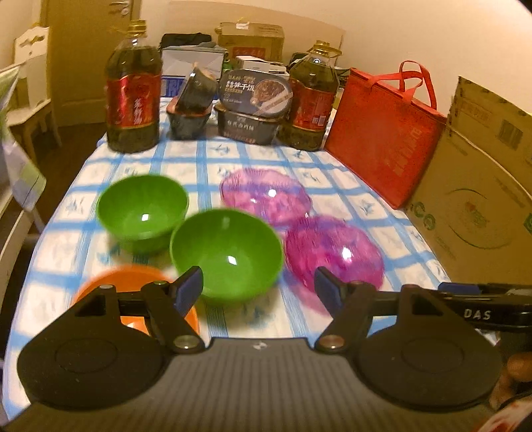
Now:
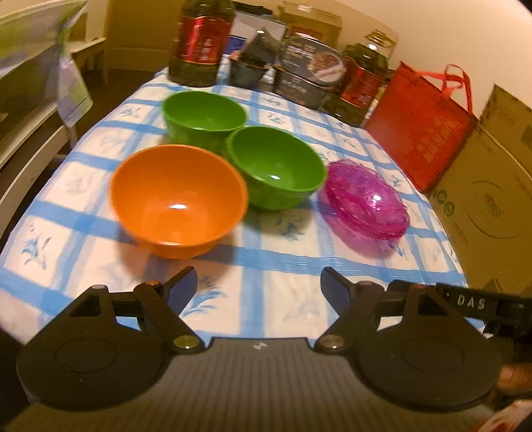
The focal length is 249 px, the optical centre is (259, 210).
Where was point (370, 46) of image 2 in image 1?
[314, 60]
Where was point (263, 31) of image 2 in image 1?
[195, 72]
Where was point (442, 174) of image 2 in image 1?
[416, 186]
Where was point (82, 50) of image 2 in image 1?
[29, 118]
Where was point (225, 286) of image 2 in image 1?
hidden
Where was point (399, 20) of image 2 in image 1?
[341, 15]
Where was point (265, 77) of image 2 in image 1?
[210, 118]
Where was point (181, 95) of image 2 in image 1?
[115, 186]
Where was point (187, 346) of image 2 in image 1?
on the gripper
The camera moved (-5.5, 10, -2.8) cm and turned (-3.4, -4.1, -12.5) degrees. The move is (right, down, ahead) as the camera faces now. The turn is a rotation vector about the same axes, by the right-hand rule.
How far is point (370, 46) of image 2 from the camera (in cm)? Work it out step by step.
Same point in image 1: (314, 60)
Lens distortion: too large to triangulate
Estimated depth ~ 61.3 cm
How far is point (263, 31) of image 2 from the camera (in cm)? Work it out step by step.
Same point in image 1: (195, 72)
Lens distortion: too large to triangulate
Estimated depth ~ 56.8 cm
